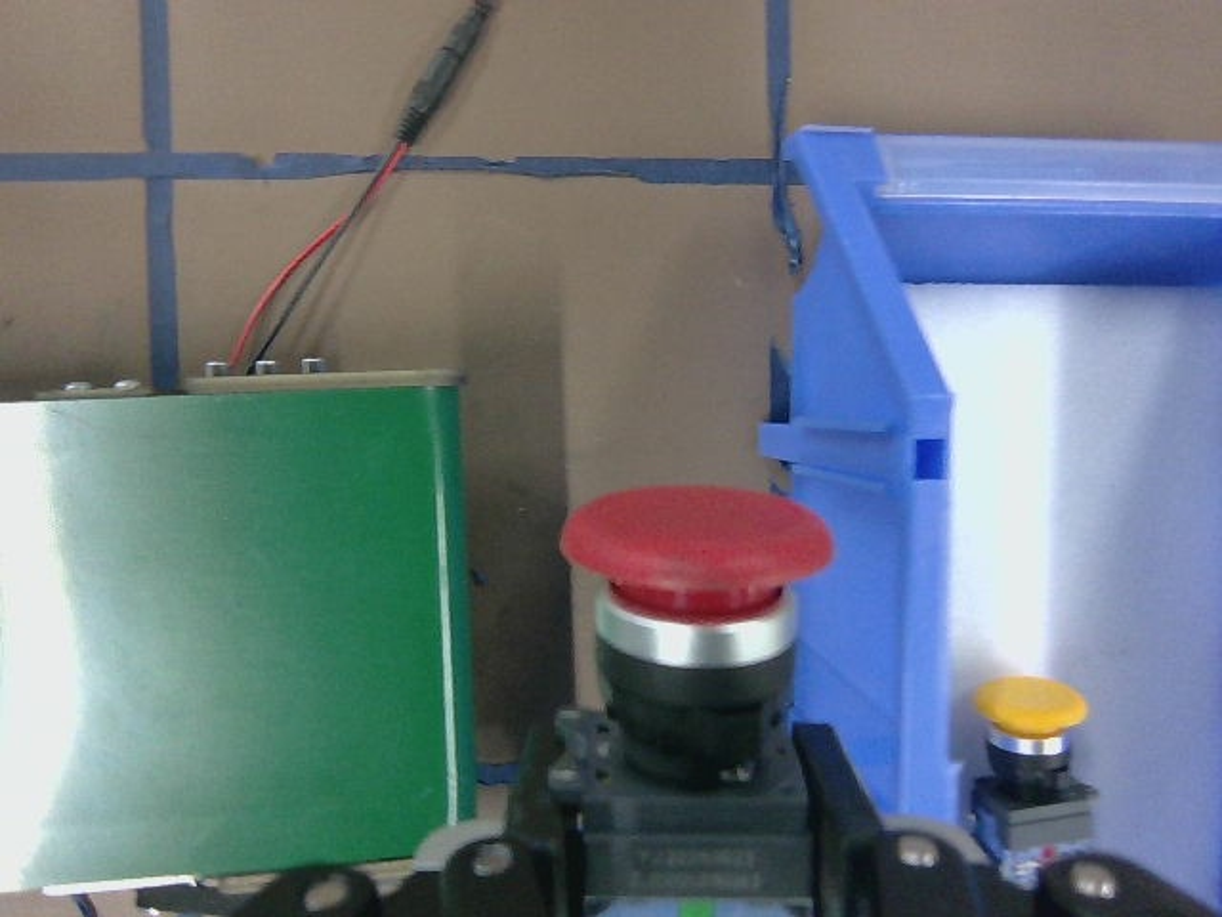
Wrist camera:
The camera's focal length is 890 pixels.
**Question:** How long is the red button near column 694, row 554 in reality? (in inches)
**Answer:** Looks like 1.6 inches.

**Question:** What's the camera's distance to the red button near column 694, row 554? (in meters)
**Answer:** The camera is 0.125 meters from the red button near column 694, row 554.

